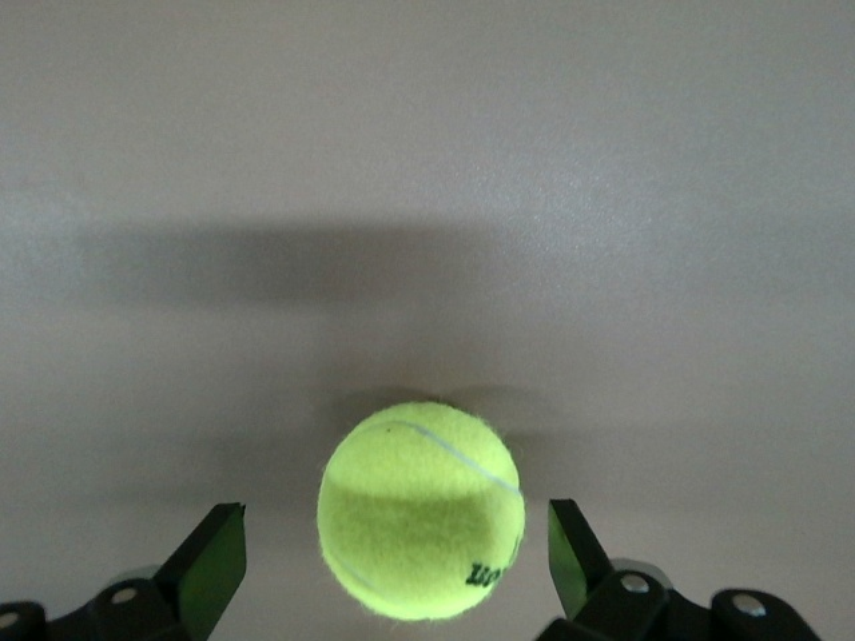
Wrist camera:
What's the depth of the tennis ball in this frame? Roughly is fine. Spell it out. Fifteen centimetres.
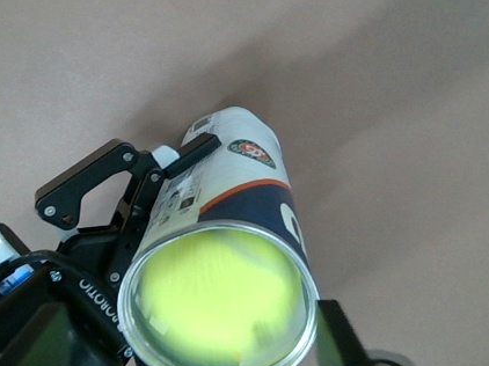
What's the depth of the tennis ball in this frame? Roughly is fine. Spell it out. Nineteen centimetres.
